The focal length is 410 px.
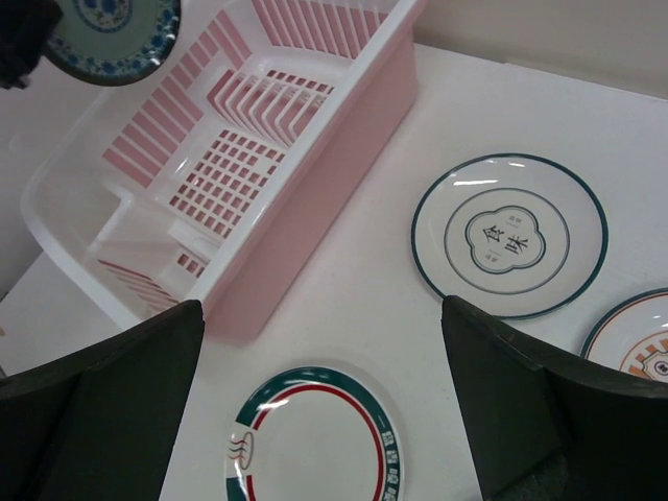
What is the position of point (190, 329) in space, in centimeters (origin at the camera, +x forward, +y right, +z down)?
(13.6, -4.8, 2.5)

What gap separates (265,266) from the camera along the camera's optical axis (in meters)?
0.399

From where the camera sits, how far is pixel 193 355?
0.139 meters

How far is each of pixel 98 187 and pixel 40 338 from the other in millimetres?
255

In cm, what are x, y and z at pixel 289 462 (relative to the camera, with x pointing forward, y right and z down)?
(39.4, -4.5, 20.1)

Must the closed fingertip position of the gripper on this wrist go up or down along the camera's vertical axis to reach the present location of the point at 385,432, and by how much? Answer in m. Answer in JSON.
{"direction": "down", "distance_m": 0.141}

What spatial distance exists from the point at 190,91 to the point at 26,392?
0.571 metres

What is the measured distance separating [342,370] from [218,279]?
0.539ft

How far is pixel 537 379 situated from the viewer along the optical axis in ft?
0.257

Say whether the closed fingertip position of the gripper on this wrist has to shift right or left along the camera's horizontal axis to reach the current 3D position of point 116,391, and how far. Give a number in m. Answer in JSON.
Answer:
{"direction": "left", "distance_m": 0.044}

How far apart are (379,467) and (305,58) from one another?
521mm

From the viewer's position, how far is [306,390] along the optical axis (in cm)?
41.3

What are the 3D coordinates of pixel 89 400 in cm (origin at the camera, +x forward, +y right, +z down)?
(8.1, -4.9, 2.9)

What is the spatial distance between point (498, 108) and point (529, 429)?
1.547ft

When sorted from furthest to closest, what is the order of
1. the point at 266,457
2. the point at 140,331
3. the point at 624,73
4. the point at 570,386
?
the point at 624,73 → the point at 266,457 → the point at 140,331 → the point at 570,386

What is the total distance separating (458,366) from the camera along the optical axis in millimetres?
129

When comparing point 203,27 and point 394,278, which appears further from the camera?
point 203,27

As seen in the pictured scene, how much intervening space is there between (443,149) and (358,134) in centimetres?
11.5

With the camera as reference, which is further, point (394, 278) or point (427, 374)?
point (394, 278)

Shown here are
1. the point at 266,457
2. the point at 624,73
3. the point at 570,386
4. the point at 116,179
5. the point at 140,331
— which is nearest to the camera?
the point at 570,386

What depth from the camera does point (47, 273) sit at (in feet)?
2.050

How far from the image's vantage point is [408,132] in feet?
1.661

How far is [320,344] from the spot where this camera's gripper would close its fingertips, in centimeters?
29.6

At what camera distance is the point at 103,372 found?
0.283 ft

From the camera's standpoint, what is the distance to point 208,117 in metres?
0.594

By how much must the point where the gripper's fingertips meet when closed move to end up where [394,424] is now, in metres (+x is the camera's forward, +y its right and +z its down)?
(0.218, 0.057, 0.133)

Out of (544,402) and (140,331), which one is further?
(140,331)
